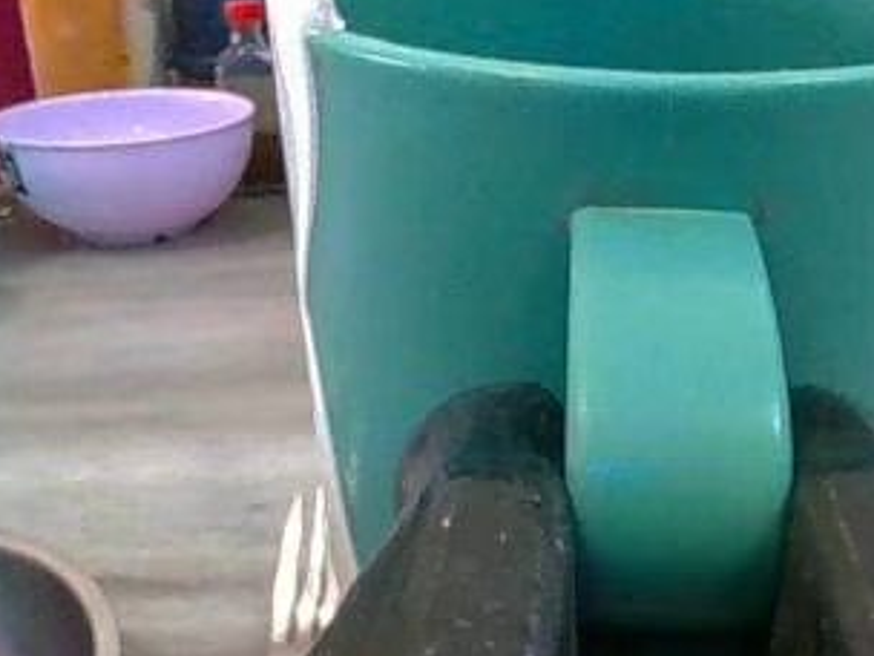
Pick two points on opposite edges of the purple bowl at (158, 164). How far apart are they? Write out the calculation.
Real size: about 11.9 cm
Edge pixels: (0, 173), (244, 160)
Apparent size = sqrt((244 - 0)^2 + (173 - 160)^2) = 244 px
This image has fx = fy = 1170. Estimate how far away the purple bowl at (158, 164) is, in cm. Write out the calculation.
Depth = focal length * real size / apparent size = 1170 * 11.9 / 244 = 57.1 cm
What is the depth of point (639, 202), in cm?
9.6
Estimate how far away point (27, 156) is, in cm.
56.3
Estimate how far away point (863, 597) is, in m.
0.066
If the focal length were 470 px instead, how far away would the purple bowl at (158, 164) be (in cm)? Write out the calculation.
Depth = focal length * real size / apparent size = 470 * 11.9 / 244 = 22.9 cm
